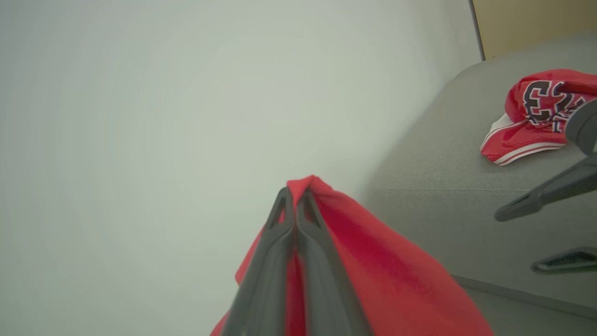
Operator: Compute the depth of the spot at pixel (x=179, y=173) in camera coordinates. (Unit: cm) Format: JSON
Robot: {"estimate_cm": 40.3}
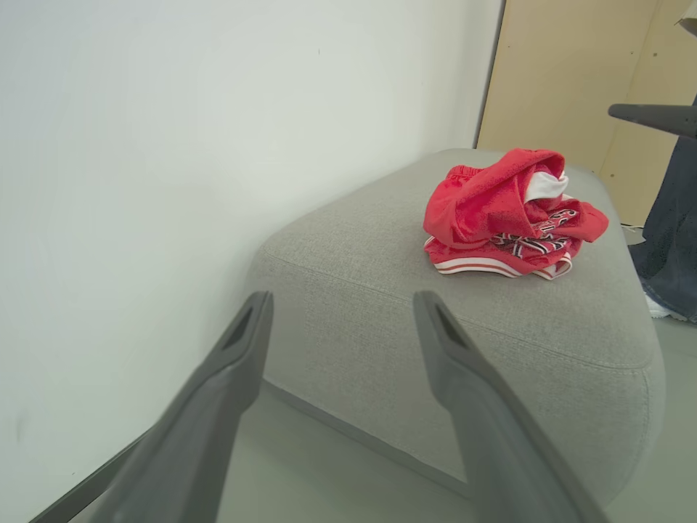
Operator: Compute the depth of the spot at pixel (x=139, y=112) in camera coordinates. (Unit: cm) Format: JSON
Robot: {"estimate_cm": 40.4}
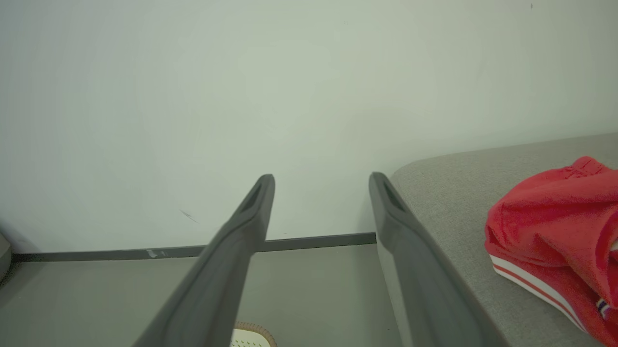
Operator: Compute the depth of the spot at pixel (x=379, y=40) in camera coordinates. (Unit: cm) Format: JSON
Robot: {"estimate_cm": 44.4}
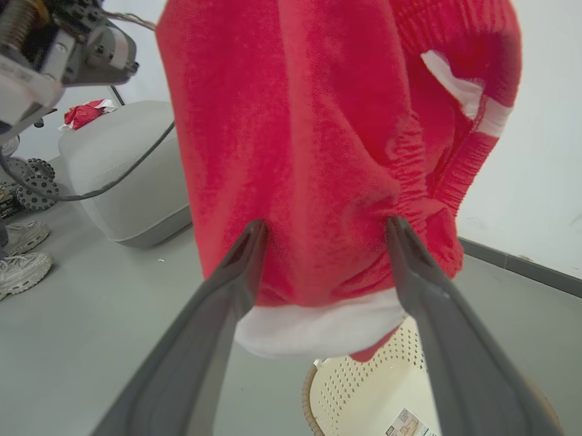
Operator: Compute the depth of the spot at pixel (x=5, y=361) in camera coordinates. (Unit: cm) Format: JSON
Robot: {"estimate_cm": 64.9}
